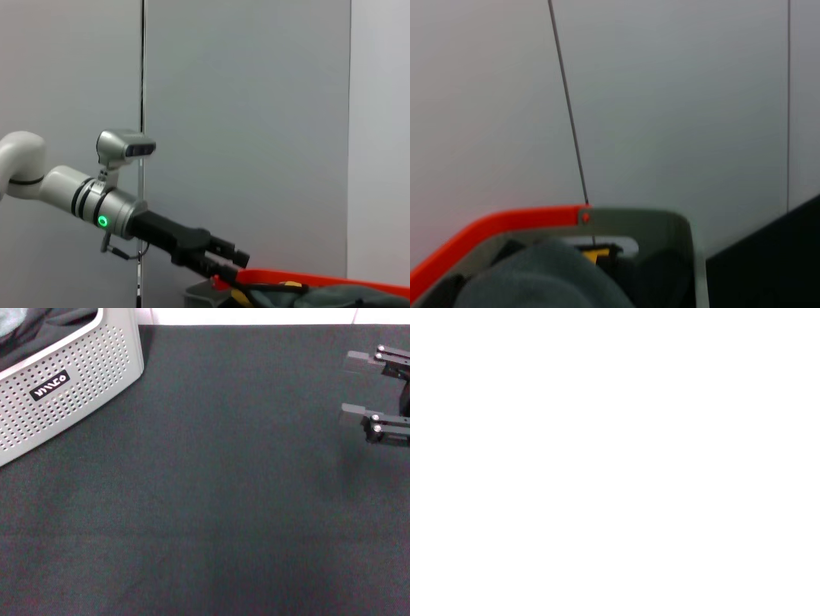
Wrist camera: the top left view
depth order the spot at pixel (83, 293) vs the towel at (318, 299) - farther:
the spot at pixel (83, 293)
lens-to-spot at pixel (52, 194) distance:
61 centimetres
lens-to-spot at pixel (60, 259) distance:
75 centimetres
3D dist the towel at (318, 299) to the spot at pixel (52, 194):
36 centimetres
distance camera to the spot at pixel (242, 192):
83 centimetres
